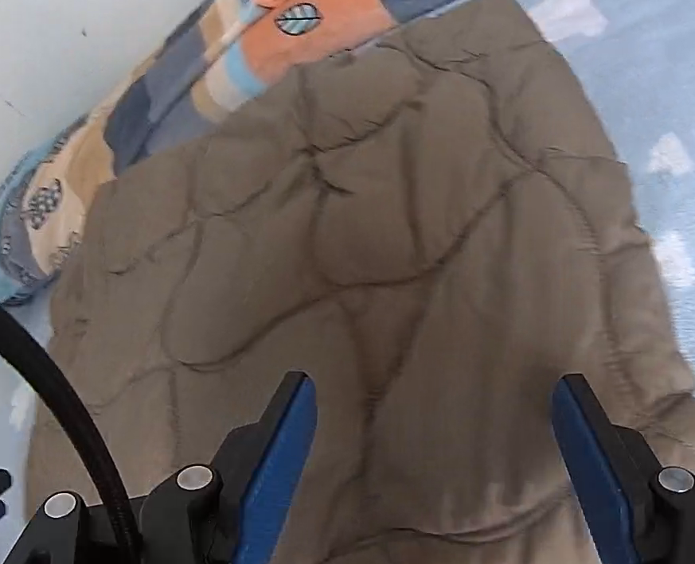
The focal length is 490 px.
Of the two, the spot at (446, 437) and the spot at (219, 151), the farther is the spot at (219, 151).
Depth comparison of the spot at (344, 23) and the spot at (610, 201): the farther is the spot at (344, 23).
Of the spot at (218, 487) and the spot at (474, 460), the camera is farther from the spot at (474, 460).
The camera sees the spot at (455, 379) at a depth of 0.151m.
